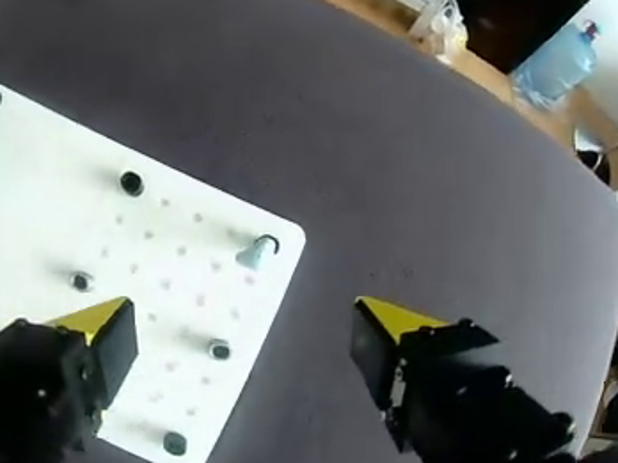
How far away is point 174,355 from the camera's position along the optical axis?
18.3cm

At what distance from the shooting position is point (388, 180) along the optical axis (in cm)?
24.3

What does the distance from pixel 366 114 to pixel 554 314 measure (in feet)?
0.775

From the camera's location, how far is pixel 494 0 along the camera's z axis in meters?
1.104

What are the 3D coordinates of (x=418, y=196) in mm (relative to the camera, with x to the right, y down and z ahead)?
(74, -22, 248)

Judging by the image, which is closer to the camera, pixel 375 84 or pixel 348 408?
pixel 348 408

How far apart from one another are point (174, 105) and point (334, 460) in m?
0.243

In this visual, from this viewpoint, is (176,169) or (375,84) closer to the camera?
(176,169)

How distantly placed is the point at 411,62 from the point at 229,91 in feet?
0.489

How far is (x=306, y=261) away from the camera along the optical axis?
0.218m

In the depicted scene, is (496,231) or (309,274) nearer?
(309,274)

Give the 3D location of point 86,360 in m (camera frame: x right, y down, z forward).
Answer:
(-0.048, 0.031, 0.070)

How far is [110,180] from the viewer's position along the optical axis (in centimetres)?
18.8

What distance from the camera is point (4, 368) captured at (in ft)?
0.178

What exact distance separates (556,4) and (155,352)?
5.035 feet

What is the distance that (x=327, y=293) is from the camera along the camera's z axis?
0.218 metres

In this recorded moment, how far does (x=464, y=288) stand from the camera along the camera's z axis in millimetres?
246
